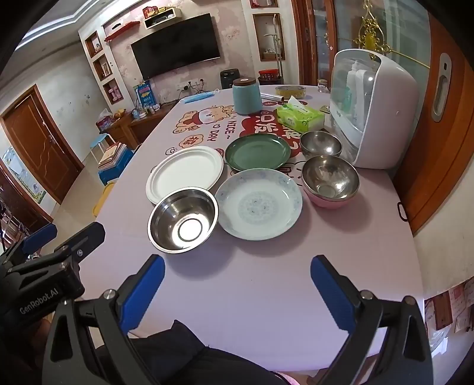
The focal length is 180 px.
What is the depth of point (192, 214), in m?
0.39
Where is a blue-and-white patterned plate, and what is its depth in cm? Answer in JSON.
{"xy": [260, 202], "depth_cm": 38.2}
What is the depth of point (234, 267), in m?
0.31
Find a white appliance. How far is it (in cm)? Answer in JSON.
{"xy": [374, 95], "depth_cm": 22.2}
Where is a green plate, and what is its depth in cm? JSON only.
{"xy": [255, 150], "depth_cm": 48.2}
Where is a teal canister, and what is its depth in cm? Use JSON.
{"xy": [246, 91], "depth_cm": 56.1}
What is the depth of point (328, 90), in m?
0.73
